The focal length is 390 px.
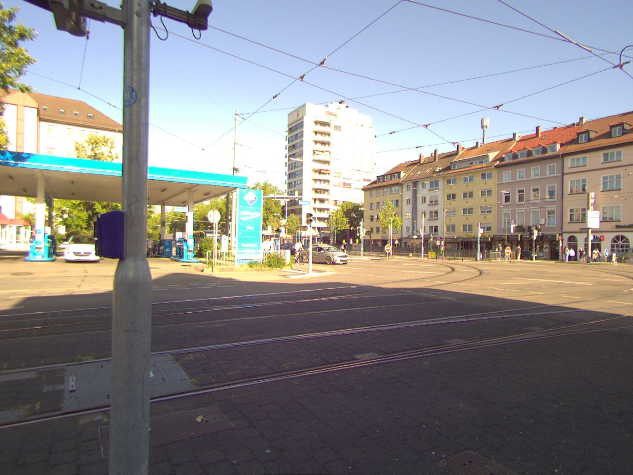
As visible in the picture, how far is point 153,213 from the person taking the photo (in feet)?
157

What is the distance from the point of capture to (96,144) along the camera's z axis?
50.7 m

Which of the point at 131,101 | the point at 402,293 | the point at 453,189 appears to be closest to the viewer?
the point at 131,101

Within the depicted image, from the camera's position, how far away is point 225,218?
3366cm

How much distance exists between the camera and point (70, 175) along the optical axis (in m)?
21.8

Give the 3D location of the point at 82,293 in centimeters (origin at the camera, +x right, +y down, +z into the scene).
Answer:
(-610, 140, 991)

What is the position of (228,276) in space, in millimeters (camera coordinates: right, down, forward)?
(-3539, 1515, 15456)

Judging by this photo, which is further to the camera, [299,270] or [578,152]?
[578,152]

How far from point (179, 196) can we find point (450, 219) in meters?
53.5

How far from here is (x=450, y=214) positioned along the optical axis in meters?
71.8

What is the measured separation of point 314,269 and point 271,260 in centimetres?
222

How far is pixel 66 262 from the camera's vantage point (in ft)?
61.5

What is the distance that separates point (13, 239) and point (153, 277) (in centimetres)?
4170

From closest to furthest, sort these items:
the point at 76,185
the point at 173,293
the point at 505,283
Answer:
the point at 173,293 → the point at 505,283 → the point at 76,185

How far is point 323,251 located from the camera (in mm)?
30105

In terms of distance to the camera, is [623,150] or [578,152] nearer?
[623,150]

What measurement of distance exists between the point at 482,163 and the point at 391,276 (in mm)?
57302

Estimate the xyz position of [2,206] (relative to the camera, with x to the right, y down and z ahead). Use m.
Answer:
(-38.26, -3.64, 46.10)

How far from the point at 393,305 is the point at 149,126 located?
732cm

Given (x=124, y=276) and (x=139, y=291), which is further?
(x=124, y=276)

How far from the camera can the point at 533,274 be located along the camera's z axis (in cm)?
1773

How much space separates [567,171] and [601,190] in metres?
5.08

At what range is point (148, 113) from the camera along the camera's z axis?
1.66 metres
